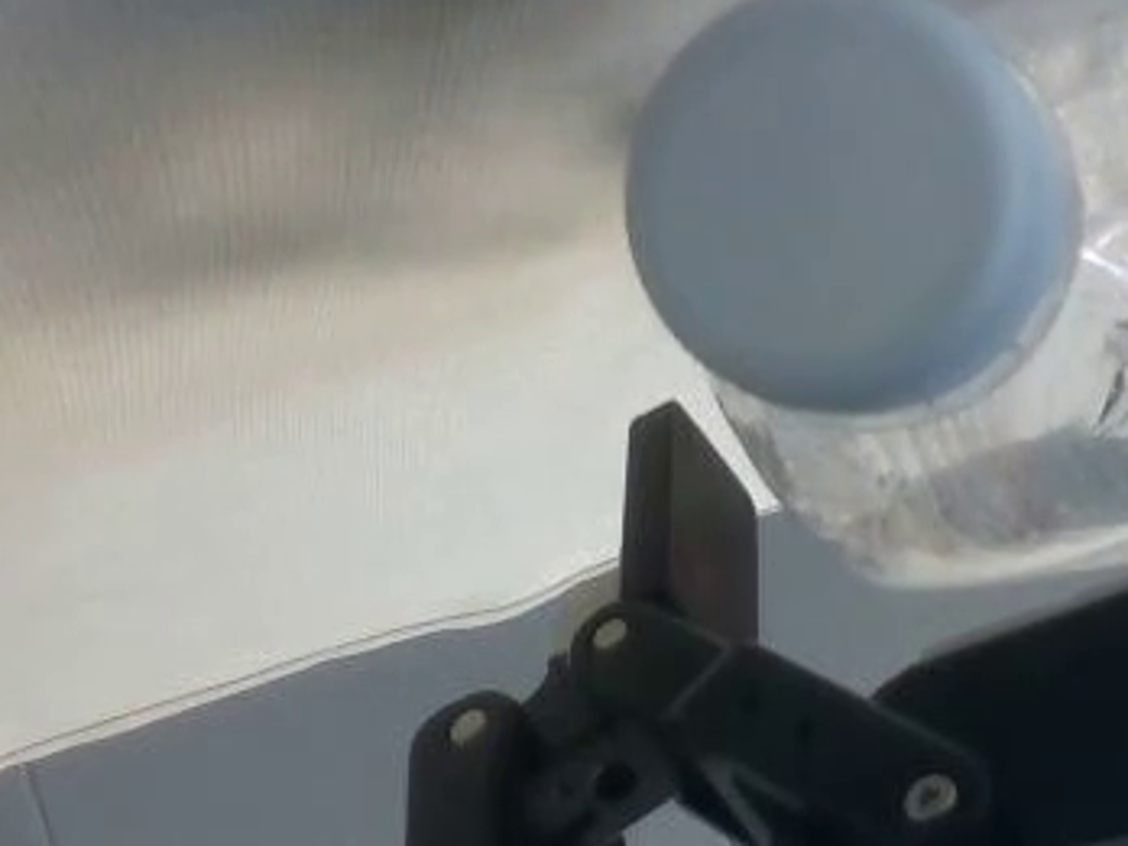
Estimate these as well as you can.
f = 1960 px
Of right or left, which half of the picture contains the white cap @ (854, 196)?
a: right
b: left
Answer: a
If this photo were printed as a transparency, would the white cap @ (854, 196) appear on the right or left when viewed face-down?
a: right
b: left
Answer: b
